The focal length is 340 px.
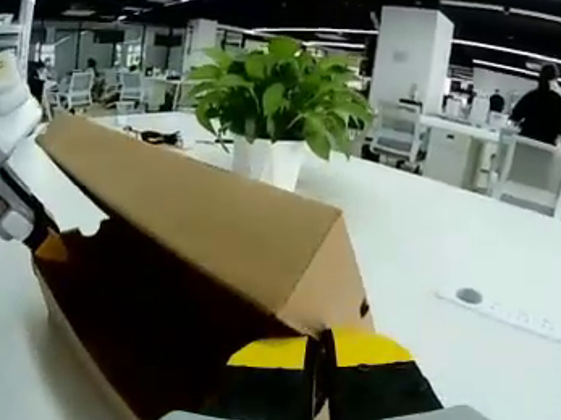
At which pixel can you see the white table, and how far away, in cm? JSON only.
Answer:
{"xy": [531, 378], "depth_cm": 26.4}

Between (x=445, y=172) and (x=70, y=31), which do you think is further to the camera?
(x=70, y=31)

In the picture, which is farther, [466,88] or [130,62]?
[130,62]

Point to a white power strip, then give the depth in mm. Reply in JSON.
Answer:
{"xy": [519, 320], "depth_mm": 361}

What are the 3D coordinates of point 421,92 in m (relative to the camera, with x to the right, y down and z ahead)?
(2.232, -1.869, 4.899)

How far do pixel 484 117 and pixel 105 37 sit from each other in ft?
23.079

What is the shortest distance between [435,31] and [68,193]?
218.93 inches

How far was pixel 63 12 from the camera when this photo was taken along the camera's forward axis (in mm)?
4756

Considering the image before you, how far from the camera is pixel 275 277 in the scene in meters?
0.094

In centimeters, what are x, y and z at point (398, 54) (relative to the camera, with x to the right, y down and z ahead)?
(190.0, -255.5, 493.2)

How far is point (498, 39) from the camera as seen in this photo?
172.33 inches

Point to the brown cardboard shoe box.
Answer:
(181,299)

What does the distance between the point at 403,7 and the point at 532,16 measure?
217.1 cm

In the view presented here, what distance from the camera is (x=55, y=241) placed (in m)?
0.282

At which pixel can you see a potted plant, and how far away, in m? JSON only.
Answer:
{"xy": [278, 105], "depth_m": 0.554}

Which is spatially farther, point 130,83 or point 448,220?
point 130,83

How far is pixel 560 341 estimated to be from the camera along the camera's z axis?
309 mm

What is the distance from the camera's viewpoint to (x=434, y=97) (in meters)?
4.970

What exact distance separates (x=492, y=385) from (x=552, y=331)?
0.524 ft

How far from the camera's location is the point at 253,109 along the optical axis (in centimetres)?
61.5

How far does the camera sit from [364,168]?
3.314ft
